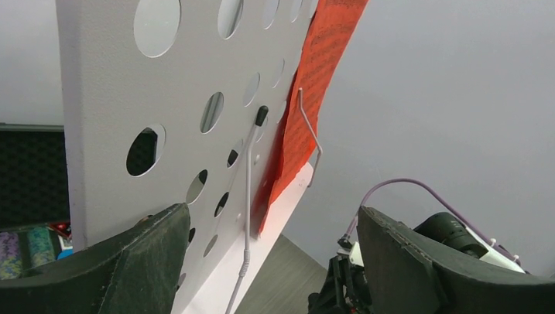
Relative to the camera, the point at (x=256, y=176) sits at a depth of 29.0 cm.
The distance between the lens and the point at (x=449, y=8) is 73.7 cm.
The z-distance from the camera to the point at (x=417, y=194) is 84.4 cm.
Measured from the camera, the point at (x=369, y=17) sits behind the point at (x=258, y=148) by 56.5 cm.
Judging by eye, the point at (x=306, y=288) is 89.2 cm from the camera.
